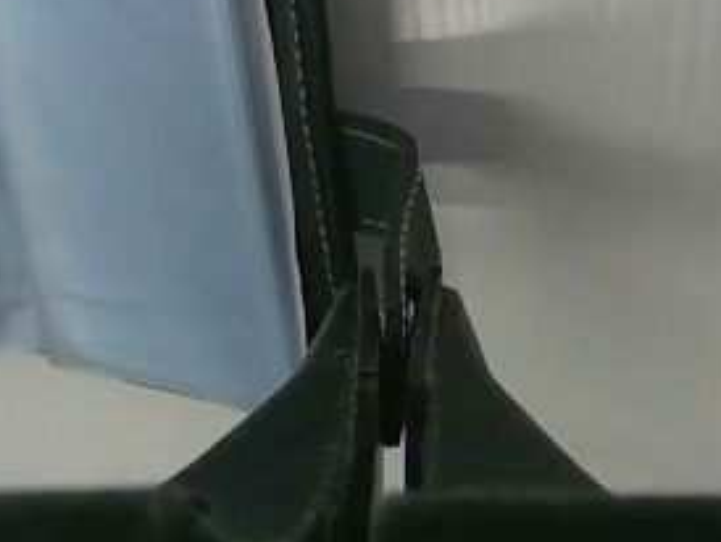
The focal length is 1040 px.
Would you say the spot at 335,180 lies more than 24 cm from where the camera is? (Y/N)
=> N
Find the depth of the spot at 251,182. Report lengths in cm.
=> ~16.7 cm
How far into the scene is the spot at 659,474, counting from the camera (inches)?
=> ~7.7 in
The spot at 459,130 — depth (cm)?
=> ~17.2 cm
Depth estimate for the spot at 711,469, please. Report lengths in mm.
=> ~190 mm
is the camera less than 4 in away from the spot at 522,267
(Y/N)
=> N
